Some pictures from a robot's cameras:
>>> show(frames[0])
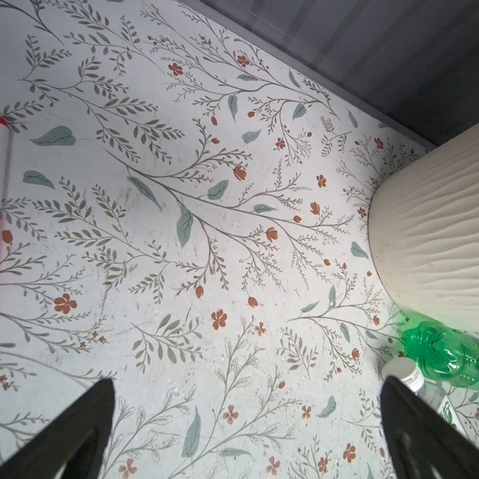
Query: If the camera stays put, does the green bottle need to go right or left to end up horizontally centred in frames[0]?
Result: left
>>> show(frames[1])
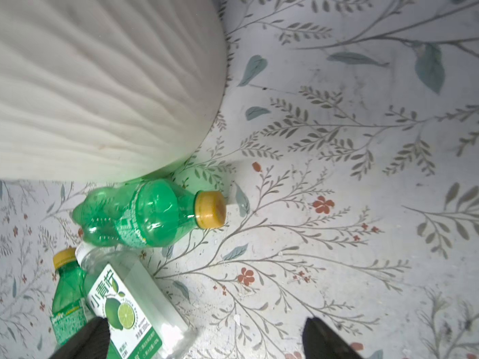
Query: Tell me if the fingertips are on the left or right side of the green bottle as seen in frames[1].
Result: right
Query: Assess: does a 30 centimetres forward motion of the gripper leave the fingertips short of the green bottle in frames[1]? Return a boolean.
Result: false
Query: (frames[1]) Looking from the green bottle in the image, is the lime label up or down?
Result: down
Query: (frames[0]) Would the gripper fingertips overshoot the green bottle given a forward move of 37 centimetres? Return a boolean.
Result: true
